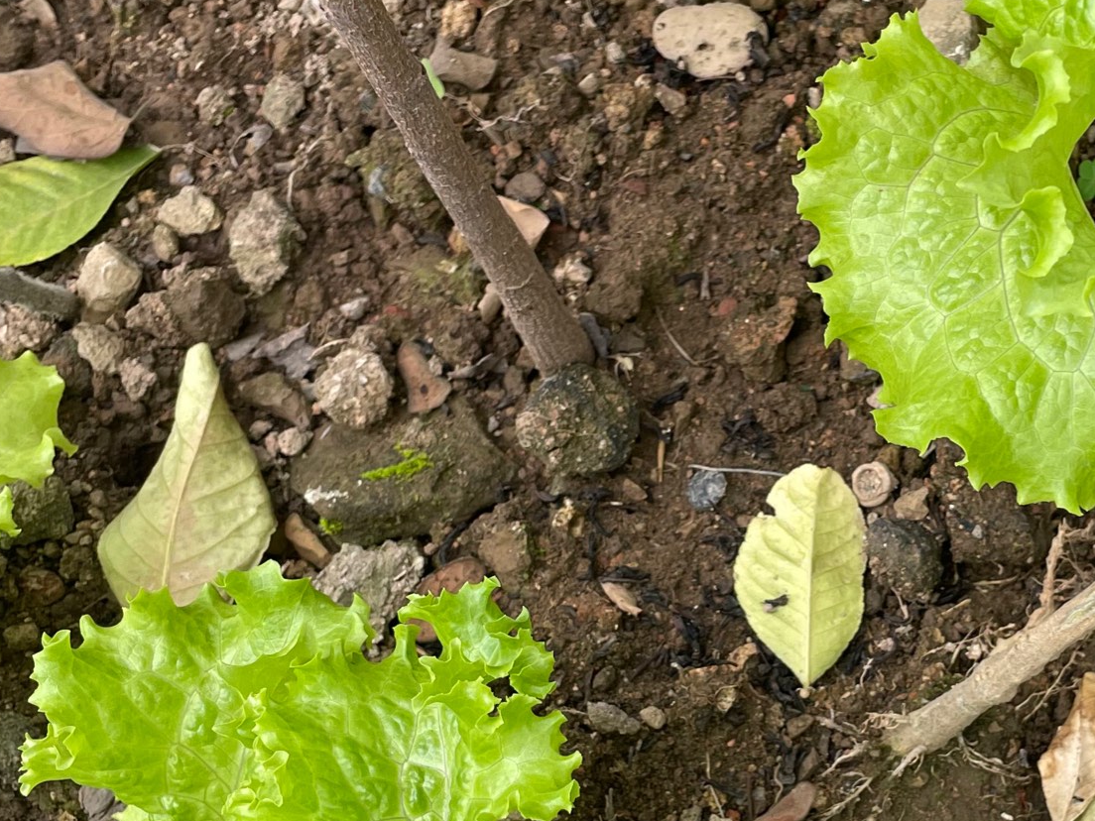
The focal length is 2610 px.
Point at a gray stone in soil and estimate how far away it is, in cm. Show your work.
Location: (403, 475)
Edge pixels: (303, 492), (505, 459)
Apparent span = √((505 − 303)² + (492 − 459)²) = 205 px
Actual span ≈ 3.6 cm
Distance from the camera = focal length × actual span ÷ apparent span = 2610 × 3.6 ÷ 205 = 45.8 cm
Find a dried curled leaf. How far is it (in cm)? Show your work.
Location: (191, 500)
Edge pixels: (164, 586), (207, 345)
Apparent span = √((207 − 164)² + (586 − 345)²) = 245 px
Actual span ≈ 4.4 cm
Distance from the camera = focal length × actual span ÷ apparent span = 2610 × 4.4 ÷ 245 = 46.9 cm
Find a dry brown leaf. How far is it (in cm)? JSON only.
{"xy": [48, 110], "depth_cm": 49.2}
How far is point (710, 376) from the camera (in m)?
0.470
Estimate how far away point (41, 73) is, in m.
0.496
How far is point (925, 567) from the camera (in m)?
0.450
